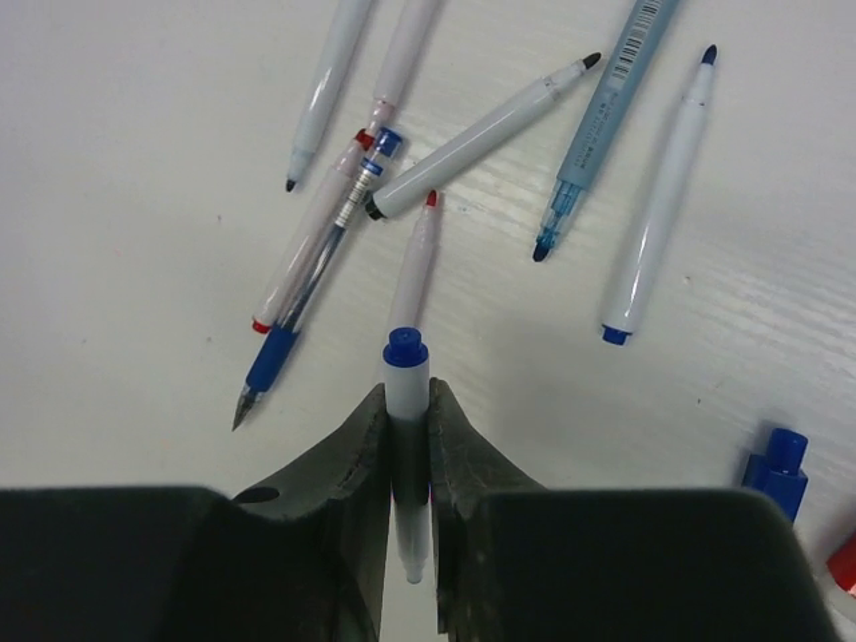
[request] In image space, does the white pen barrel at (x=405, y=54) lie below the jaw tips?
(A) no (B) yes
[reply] A
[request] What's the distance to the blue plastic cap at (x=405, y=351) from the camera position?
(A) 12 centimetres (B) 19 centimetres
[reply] A
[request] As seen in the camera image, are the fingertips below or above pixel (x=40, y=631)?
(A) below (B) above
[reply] B
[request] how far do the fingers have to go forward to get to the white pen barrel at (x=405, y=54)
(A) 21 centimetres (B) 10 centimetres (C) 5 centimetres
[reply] B
